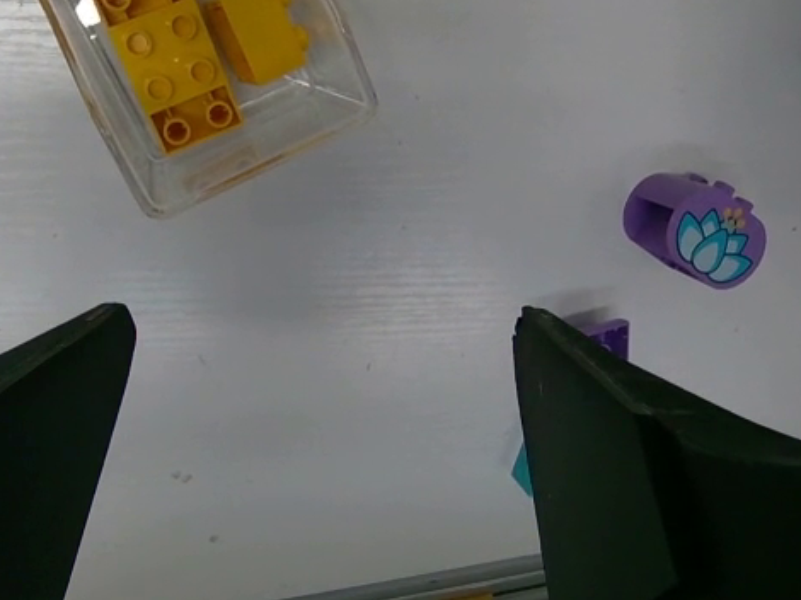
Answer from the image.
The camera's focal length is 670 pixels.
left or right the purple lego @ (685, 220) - right
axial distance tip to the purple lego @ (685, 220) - 12.0 cm
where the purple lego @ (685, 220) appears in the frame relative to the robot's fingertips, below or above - above
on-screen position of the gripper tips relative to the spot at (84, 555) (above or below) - above
